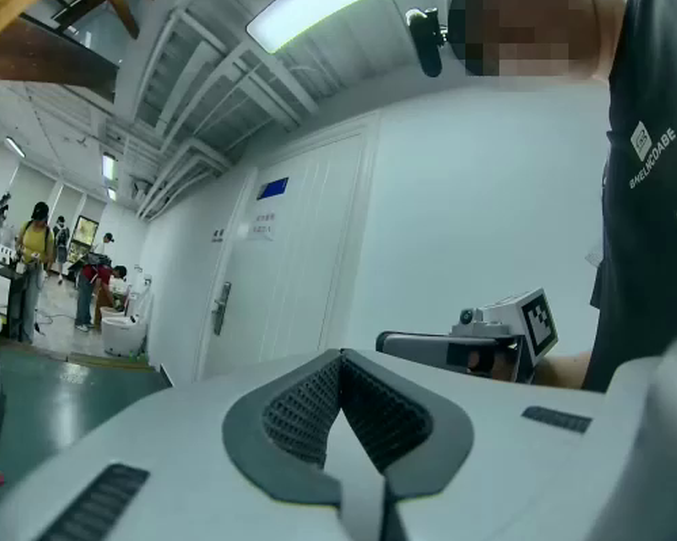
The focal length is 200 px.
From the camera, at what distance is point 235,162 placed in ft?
6.015

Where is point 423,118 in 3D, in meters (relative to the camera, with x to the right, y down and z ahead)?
(0.416, -0.729, 0.795)

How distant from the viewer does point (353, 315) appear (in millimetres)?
759

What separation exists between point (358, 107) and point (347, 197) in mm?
697

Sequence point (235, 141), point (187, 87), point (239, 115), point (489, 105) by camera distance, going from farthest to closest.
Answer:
point (235, 141)
point (239, 115)
point (187, 87)
point (489, 105)

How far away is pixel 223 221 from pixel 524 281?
191.0cm

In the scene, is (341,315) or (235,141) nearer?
(341,315)

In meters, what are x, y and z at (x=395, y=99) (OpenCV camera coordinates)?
(0.326, -0.968, 0.919)

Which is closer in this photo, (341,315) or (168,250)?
(341,315)

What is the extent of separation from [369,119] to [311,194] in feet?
1.762

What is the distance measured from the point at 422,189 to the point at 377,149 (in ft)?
1.130

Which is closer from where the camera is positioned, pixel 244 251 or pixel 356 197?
pixel 356 197

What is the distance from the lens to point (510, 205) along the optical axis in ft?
1.799

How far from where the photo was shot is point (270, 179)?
1.319 meters

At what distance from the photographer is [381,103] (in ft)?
3.157

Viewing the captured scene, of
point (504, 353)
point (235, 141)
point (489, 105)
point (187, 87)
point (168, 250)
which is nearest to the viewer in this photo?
point (504, 353)

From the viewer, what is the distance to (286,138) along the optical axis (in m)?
1.385

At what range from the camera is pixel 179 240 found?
7.177ft

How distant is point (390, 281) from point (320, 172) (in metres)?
0.723

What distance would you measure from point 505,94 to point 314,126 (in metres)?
1.175

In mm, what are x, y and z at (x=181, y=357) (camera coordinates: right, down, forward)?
(-1359, 779, 1479)

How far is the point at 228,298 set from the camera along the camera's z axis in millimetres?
1236

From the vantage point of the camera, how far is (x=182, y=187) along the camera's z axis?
238.2cm
